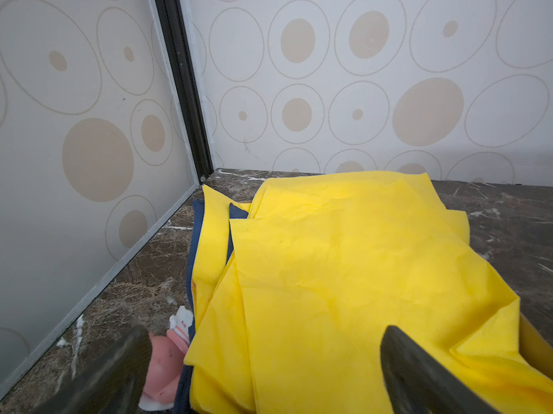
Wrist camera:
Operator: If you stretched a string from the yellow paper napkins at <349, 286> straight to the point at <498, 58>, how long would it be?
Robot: 16.4 inches
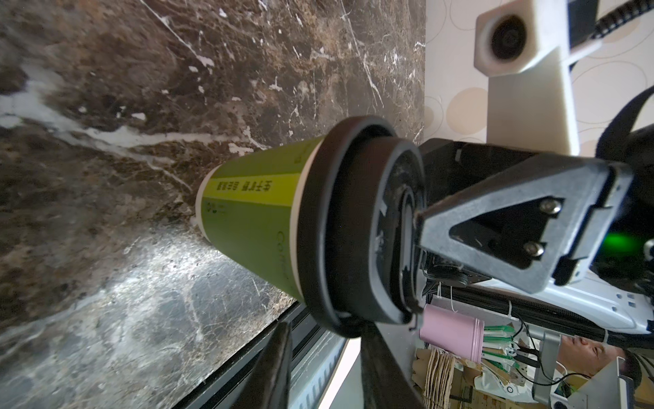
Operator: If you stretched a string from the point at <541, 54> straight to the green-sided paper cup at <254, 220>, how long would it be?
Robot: 6.3 inches
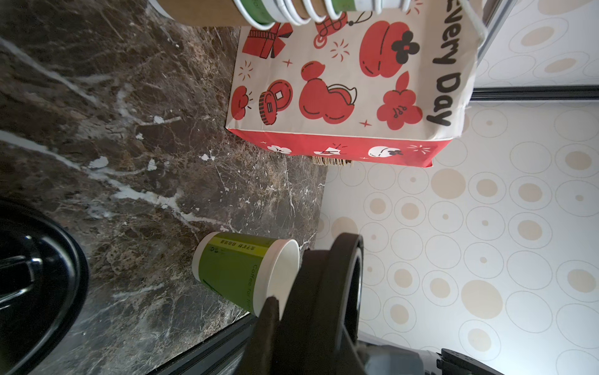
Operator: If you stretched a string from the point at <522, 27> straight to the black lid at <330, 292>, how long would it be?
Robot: 33.4 inches
